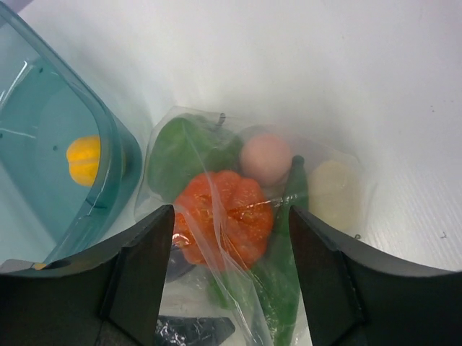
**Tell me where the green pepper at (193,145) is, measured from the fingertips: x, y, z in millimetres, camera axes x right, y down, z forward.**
(-31, -44, 78)

